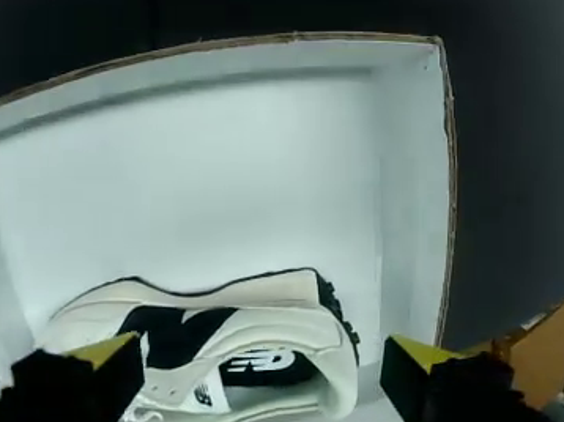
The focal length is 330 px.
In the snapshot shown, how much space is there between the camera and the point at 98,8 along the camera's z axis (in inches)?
8.44

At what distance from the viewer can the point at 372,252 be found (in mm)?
288

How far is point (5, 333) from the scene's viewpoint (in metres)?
0.221

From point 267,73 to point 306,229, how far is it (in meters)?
0.130

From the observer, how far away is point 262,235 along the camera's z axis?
270 mm

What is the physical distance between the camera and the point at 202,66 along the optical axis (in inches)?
7.50

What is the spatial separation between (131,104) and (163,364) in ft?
0.650

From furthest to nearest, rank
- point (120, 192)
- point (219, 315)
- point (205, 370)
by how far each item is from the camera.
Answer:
point (120, 192) > point (219, 315) > point (205, 370)

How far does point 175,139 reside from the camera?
247 millimetres

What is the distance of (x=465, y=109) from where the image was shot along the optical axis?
274 mm

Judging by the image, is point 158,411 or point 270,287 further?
point 270,287

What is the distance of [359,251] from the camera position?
286mm

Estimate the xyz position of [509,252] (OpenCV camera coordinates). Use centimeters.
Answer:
(26.5, 4.5, 31.8)

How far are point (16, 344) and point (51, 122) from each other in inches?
8.78

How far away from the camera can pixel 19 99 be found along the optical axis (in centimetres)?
13.6

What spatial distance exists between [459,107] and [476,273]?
17.5 cm

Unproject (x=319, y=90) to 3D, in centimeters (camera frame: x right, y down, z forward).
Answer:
(3.1, -9.7, 25.4)

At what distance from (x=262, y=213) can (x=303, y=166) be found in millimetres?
50

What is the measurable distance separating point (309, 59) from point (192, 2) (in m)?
0.116

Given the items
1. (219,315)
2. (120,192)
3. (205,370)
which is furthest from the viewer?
(120,192)

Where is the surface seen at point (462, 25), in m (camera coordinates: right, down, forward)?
(0.180, -0.182, 0.255)

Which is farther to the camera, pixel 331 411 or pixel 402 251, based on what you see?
pixel 402 251
